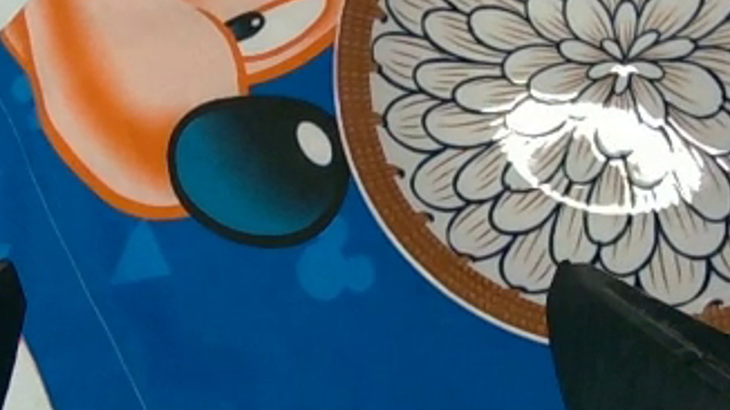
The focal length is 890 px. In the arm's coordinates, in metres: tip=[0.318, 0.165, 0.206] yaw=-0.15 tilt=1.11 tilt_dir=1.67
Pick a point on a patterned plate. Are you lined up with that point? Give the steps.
Patterned plate: at (668, 36)
Where the gripper would land if lowered straight down: (512, 301)
Offset right in the picture: about 0.056 m
Offset up in the picture: about 0.092 m
Picture right, in the arm's axes = (cos(yaw), sin(yaw)) = (cos(-0.15), sin(-0.15)) = (0.989, -0.149)
Picture up, in the arm's axes = (-sin(yaw), cos(yaw)) = (0.149, 0.989)
Move = offset right * picture right + offset up * picture up = 0.056 * (0.989, -0.149) + 0.092 * (0.149, 0.989) = (0.069, 0.083) m
Goal = tip + move = (0.318, 0.165) + (0.069, 0.083) = (0.387, 0.248) m
Distance to move = sqrt(0.069^2 + 0.083^2) = 0.108 m
Lined up (within 0.02 m)? 0.108 >= 0.02, so no
